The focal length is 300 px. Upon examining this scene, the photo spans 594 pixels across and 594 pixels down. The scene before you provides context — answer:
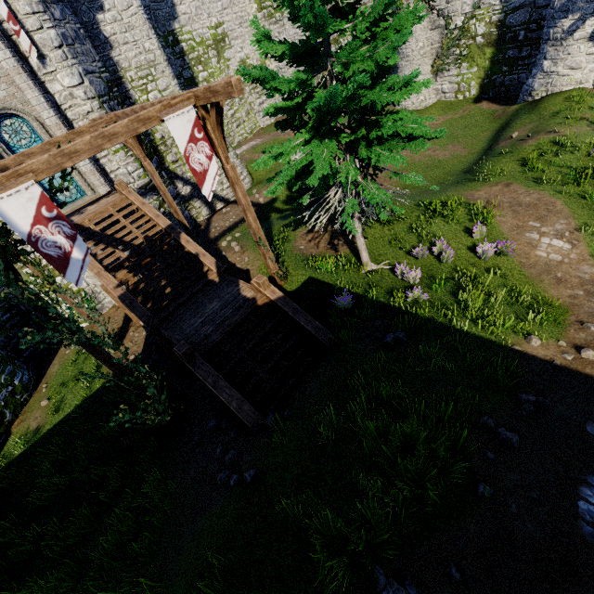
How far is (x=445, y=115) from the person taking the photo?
2209cm

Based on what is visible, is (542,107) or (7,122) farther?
(542,107)

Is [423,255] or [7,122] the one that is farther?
[7,122]

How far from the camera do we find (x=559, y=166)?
12.4 metres

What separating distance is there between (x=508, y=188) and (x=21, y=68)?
19.6 meters

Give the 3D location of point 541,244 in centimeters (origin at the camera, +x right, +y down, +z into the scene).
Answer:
(836, -179, 1016)

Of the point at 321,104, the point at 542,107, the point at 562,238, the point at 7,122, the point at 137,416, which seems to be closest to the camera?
the point at 321,104

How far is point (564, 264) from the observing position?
31.4ft

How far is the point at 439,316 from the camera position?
8.51 metres

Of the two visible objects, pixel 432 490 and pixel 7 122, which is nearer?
pixel 432 490

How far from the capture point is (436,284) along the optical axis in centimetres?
998

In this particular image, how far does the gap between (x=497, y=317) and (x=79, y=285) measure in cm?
1058

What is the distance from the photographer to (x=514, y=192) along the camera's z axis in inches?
471

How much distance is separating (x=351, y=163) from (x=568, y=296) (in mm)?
7576

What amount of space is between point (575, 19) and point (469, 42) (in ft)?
23.1

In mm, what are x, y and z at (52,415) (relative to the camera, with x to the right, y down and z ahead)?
(-9791, 4738, 11891)

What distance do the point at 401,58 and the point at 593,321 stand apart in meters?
23.6

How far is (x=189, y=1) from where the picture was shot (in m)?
24.6

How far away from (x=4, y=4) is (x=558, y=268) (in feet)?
69.6

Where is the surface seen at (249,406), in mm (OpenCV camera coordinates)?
(-1226, 2821, 7617)

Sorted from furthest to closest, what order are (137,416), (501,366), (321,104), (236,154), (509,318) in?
(236,154), (137,416), (509,318), (501,366), (321,104)

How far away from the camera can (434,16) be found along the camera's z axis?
804 inches

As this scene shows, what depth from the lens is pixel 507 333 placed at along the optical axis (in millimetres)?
7664
